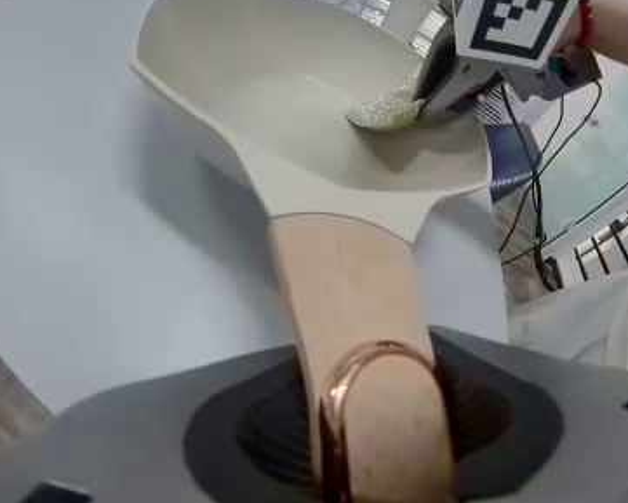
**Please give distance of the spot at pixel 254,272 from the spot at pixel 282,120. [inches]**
Estimated: 5.6 inches.

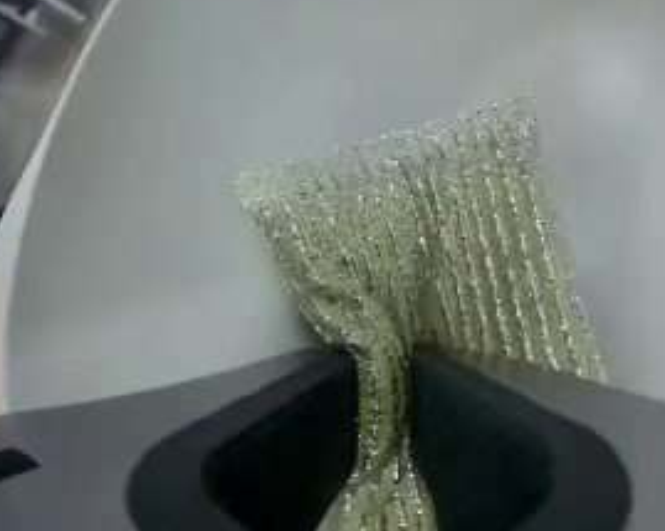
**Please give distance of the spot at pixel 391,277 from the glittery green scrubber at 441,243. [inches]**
Estimated: 0.7 inches.

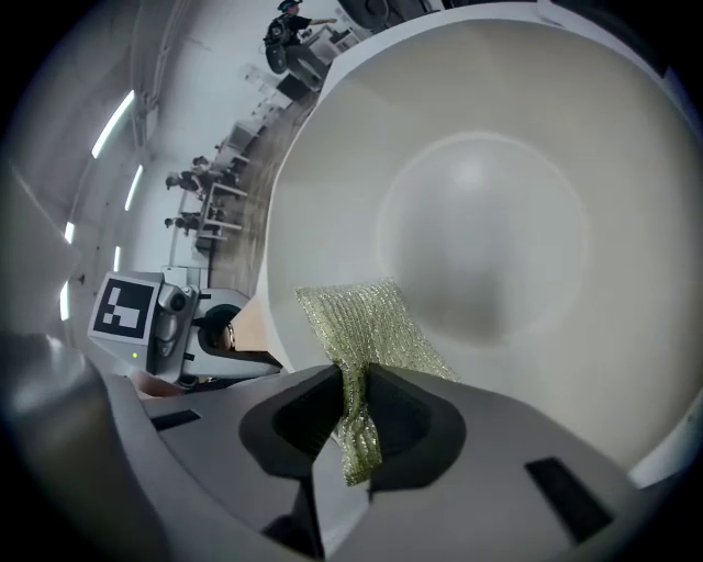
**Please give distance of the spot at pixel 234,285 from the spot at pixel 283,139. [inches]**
Estimated: 107.2 inches.

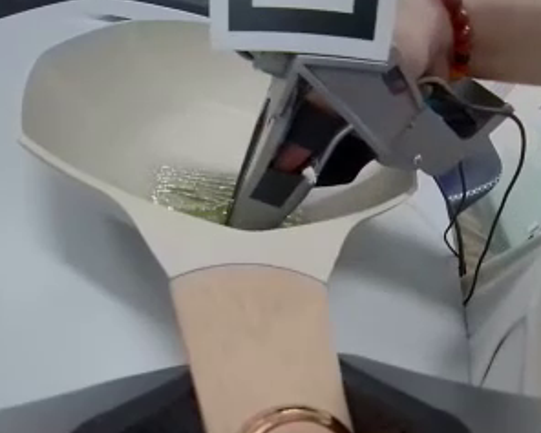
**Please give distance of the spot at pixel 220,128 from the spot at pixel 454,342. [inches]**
Estimated: 12.4 inches.

